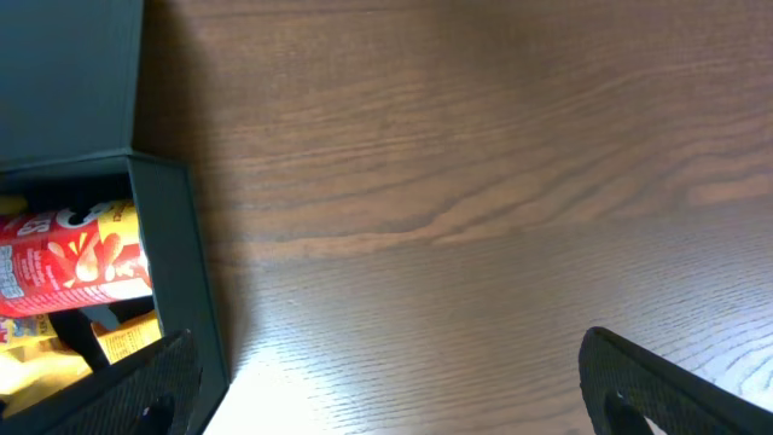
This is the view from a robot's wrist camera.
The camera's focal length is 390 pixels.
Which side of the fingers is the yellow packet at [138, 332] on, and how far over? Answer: 6.1 in left.
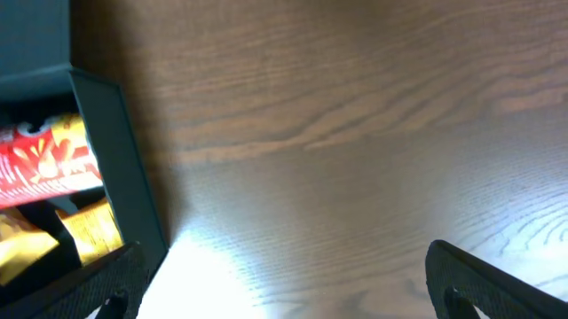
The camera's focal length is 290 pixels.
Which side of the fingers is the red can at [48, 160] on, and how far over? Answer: 7.1 in left.
